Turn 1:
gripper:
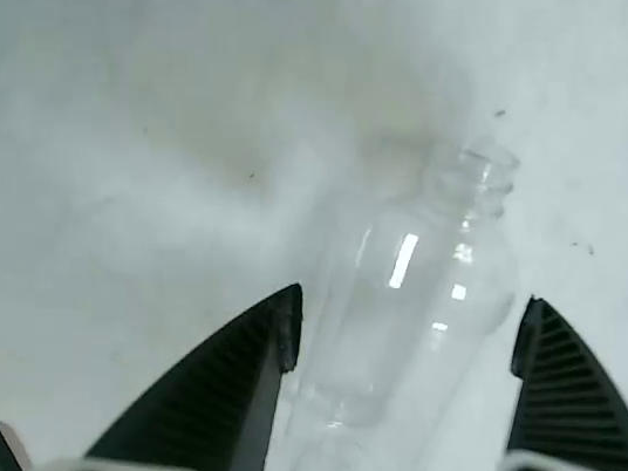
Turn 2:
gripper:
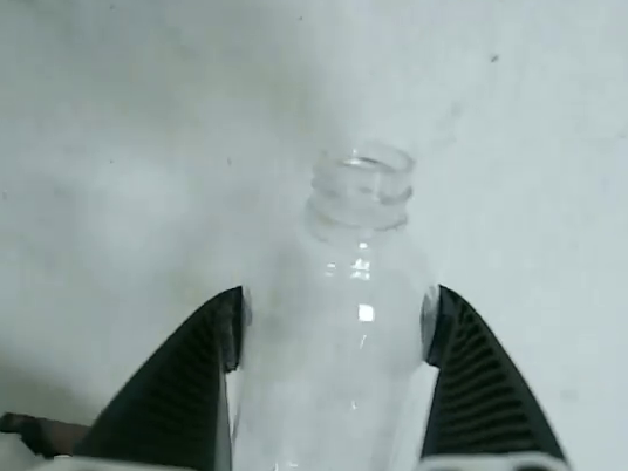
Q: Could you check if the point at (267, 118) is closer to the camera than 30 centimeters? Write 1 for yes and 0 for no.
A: 1
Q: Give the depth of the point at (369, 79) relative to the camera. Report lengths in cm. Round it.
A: Seen from the camera, the point at (369, 79) lies at a depth of 16 centimeters.
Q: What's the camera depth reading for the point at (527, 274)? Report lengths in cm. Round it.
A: From the look of it, the point at (527, 274) is 18 centimeters from the camera.
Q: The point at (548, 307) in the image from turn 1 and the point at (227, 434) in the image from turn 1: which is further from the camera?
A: For the point at (548, 307) in the image from turn 1 versus the point at (227, 434) in the image from turn 1, the deeper object is the point at (548, 307) in the image from turn 1.
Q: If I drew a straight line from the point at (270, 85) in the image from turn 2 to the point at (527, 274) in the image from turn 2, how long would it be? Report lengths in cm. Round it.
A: Going straight from the point at (270, 85) in the image from turn 2 to the point at (527, 274) in the image from turn 2 covers 11 centimeters.
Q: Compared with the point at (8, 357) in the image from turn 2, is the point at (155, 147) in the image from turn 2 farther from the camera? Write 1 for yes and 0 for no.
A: 0
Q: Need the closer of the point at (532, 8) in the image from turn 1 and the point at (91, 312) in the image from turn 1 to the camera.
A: The point at (532, 8) in the image from turn 1 and the point at (91, 312) in the image from turn 1 differ in depth, and the closer of them is the point at (532, 8) in the image from turn 1.
